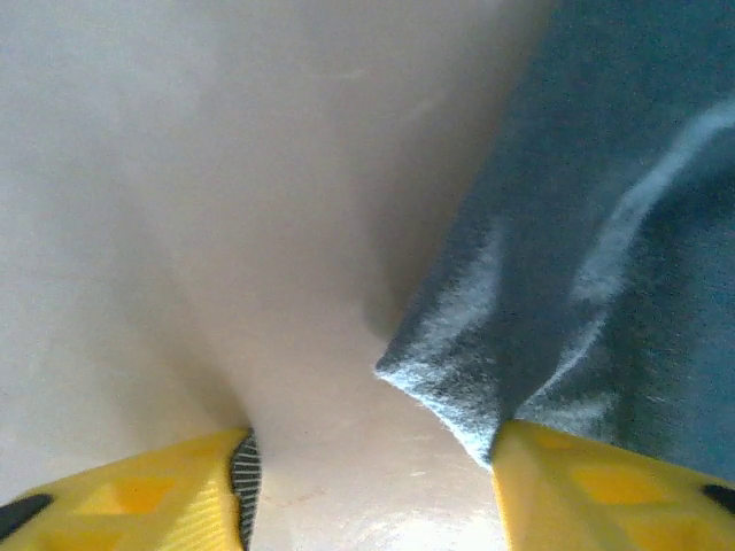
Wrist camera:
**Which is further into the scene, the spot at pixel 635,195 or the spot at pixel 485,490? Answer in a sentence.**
The spot at pixel 485,490, it's more distant.

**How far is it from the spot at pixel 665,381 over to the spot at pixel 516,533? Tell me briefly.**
approx 0.039 m

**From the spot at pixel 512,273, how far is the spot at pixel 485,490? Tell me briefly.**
0.064 m

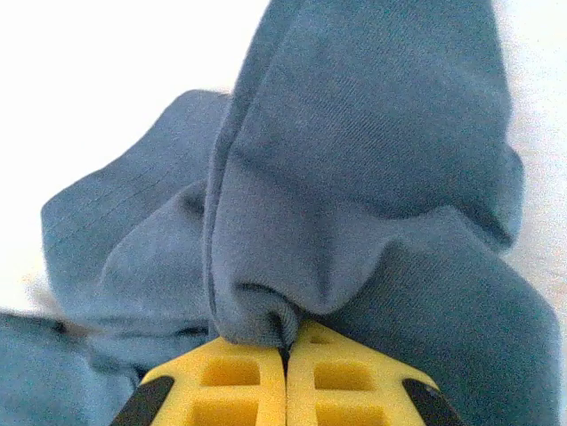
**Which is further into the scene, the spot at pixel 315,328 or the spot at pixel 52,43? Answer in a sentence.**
The spot at pixel 52,43, it's more distant.

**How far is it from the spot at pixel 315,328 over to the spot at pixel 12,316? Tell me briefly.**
approx 0.201 m

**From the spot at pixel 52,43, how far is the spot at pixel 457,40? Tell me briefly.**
0.164 m

